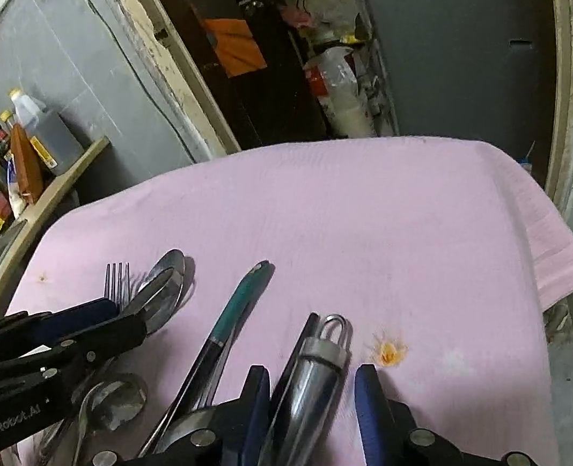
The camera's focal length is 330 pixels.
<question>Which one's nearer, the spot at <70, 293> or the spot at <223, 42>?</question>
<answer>the spot at <70, 293></answer>
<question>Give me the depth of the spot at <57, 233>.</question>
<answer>31.1 cm</answer>
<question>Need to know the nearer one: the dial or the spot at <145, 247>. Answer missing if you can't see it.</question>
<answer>missing</answer>
